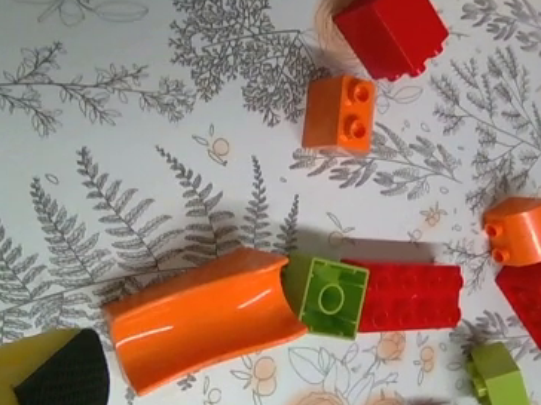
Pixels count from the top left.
Q: In image pixel coordinates, with x growing rightward, does the green brick near (x=326, y=294) have a smaller x value than the curved orange brick near (x=199, y=319)?
A: No
Q: Suppose the curved orange brick near (x=199, y=319) slid a tiny bit left within the picture. Would its on-screen distance from the green brick near (x=326, y=294) grow?
A: Yes
